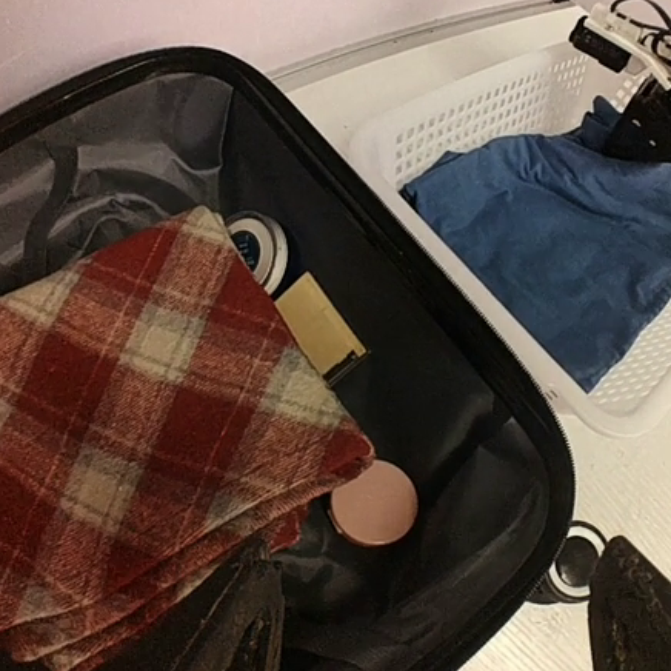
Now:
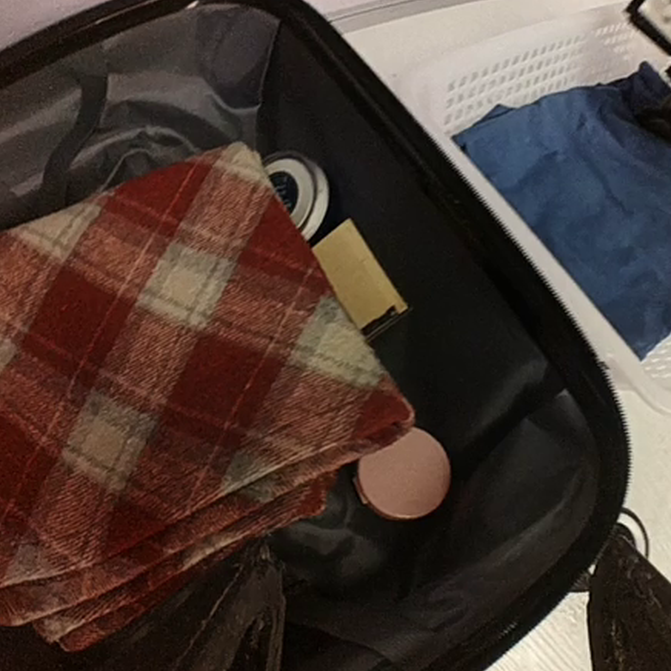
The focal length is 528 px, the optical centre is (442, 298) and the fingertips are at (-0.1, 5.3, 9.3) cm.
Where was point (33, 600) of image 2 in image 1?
[42, 637]
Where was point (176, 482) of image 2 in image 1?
[165, 522]
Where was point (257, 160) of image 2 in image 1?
[220, 222]
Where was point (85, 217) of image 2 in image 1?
[66, 284]
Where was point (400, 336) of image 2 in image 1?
[362, 378]
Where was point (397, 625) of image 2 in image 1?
[374, 641]
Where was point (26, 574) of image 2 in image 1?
[35, 613]
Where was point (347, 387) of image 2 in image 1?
[311, 428]
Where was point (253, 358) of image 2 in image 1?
[227, 407]
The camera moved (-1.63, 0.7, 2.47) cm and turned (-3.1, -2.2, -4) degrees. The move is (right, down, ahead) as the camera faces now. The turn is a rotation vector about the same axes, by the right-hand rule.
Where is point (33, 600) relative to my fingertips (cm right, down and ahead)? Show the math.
Match in image 1: (42, 637)
Lens distortion: too large to triangulate
Depth ≈ 15.9 cm
Right of the camera ≈ -18.4 cm
Down from the camera ≈ 13.6 cm
From the fingertips = (right, down, depth) − fingertips = (-18.4, 13.6, 15.9) − (-0.1, 5.3, 9.3) = (-18.3, 8.3, 6.6) cm
Is that point where the fingertips would close? no
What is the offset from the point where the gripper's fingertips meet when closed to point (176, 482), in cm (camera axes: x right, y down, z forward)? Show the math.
Match in image 1: (165, 522)
Lens distortion: too large to triangulate
Depth ≈ 20.3 cm
Right of the camera ≈ -11.8 cm
Down from the camera ≈ 8.1 cm
From the fingertips = (right, down, depth) − fingertips = (-11.8, 8.1, 20.3) − (-0.1, 5.3, 9.3) = (-11.7, 2.8, 11.0) cm
Is that point where the fingertips would close? no
